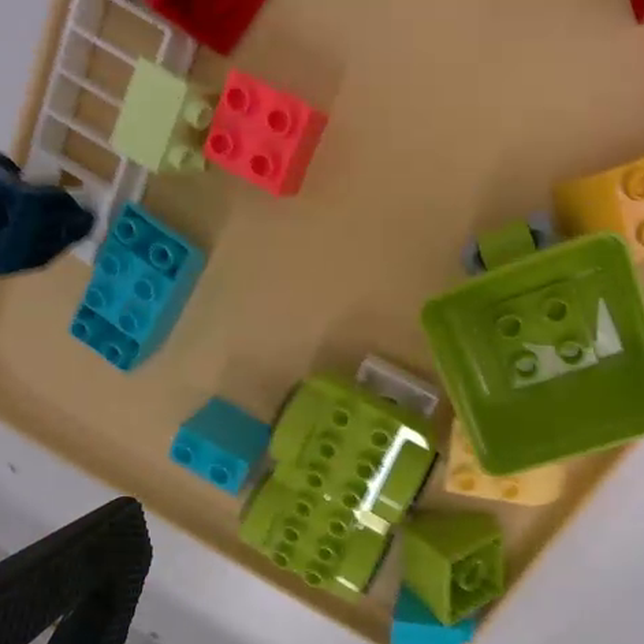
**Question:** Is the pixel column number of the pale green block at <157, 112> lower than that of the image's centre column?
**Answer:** yes

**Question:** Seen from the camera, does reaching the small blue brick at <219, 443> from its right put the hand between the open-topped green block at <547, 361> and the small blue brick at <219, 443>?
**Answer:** yes

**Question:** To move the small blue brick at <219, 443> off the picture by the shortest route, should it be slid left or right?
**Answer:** left

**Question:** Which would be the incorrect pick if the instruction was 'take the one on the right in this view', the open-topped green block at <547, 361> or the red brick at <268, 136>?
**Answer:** the red brick

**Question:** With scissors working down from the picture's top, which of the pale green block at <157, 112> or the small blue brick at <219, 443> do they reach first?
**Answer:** the pale green block

